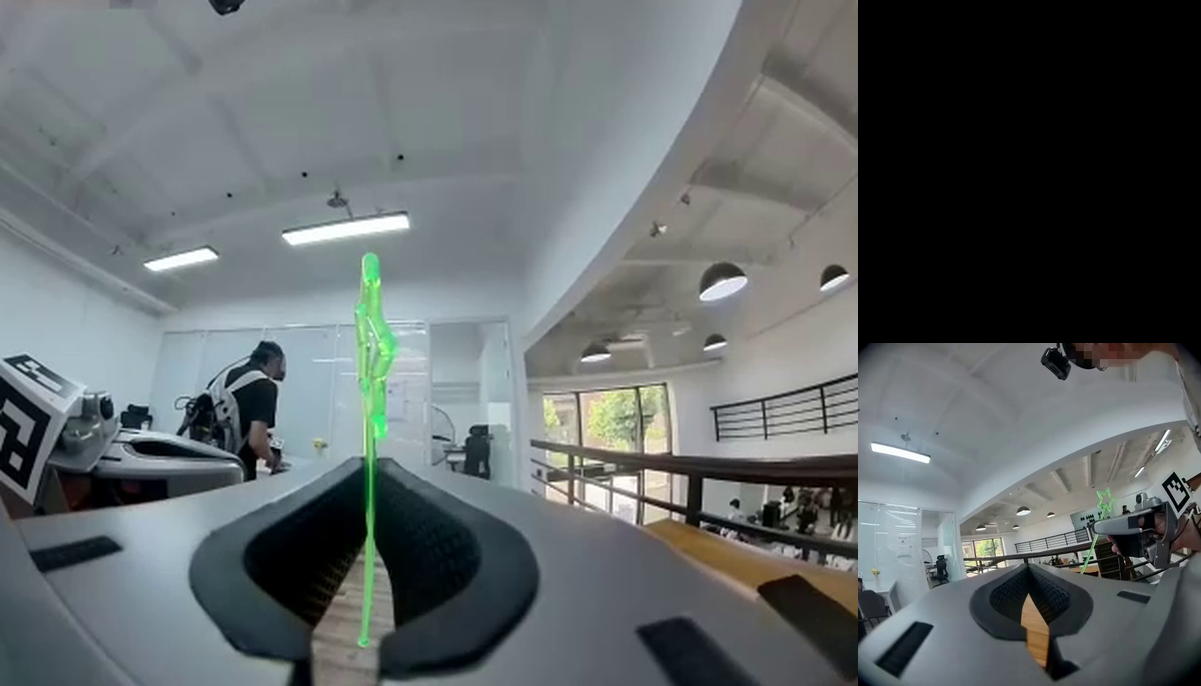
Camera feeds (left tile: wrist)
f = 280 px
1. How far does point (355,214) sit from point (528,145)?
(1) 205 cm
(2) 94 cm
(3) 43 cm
1
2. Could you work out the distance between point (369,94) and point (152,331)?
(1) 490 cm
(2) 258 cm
1
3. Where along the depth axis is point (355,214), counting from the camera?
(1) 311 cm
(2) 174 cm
1
